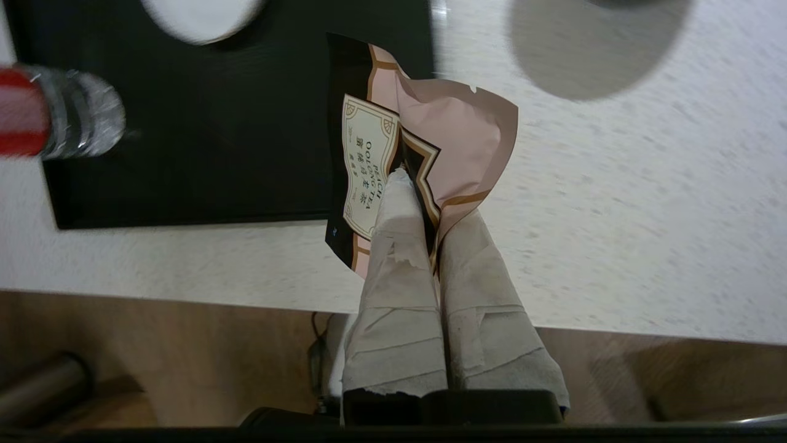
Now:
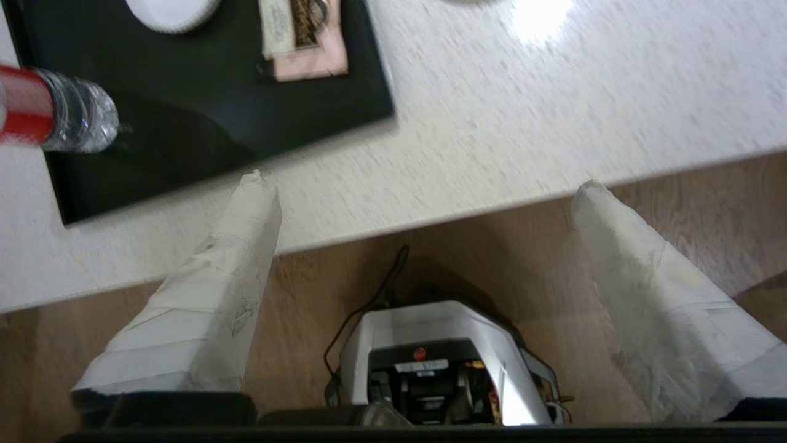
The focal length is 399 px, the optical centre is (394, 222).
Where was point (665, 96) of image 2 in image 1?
[767, 261]
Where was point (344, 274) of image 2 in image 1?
hidden
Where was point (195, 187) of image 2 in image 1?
[206, 218]
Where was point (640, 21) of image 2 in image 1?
[768, 171]
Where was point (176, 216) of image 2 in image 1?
[182, 243]
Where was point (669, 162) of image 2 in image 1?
[746, 333]
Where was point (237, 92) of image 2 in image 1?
[266, 128]
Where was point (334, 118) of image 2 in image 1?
hidden
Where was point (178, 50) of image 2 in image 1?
[201, 59]
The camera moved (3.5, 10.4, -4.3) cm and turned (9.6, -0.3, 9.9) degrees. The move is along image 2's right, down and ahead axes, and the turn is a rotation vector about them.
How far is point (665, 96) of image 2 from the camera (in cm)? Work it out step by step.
In image 1: (767, 261)
Lens distortion: small
Without the rotation = (767, 261) rotated by (-9.6, 0.3, -9.9) degrees = (784, 263)
Parallax in y = 263 - 96 = 167 px
Pixels from centre = 263 - 222 = 41 px
Depth = (focal length × move down - pixels from centre × move ahead) / parallax = (399 × 10.4 - 41 × (-4.3)) / 167 = (4149.6 - (-176.3)) / 167 = 4325.9 / 167 = 25.9 cm
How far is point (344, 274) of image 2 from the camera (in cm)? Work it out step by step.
In image 1: hidden, so can't triangulate
Depth ≈ 120.4 cm
